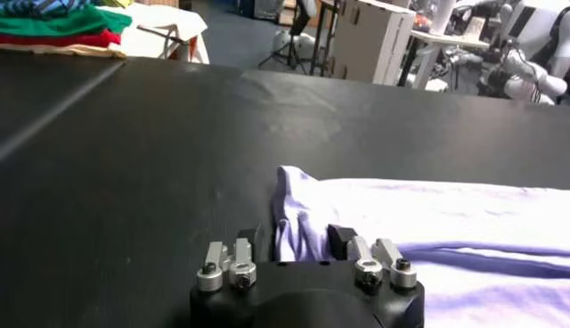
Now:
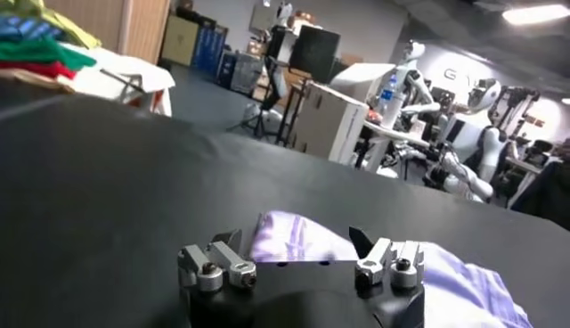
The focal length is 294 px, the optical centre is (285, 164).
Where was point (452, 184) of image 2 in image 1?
[515, 86]
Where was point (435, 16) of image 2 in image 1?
out of view
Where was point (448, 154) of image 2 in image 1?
[512, 53]
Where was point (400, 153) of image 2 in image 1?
[451, 60]
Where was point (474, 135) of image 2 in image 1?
[546, 23]
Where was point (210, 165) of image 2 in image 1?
[270, 110]
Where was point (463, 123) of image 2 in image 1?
[533, 10]
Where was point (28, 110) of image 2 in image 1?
[98, 84]
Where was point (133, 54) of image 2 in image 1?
[154, 0]
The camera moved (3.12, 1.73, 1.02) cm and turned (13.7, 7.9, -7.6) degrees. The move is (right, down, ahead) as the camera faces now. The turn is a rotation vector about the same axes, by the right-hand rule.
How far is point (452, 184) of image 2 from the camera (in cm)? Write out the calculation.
Match in image 1: (515, 86)
Lens distortion: small
Corrected for the turn = (515, 86) rotated by (-13.7, -7.9, 7.6) degrees = (455, 187)
Parallax in x = 455 - 452 = 3 px, too small to triangulate
Estimated depth: about 204.6 cm
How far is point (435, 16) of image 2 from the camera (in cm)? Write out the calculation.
Match in image 1: out of view, so can't triangulate
Estimated depth: about 558.6 cm
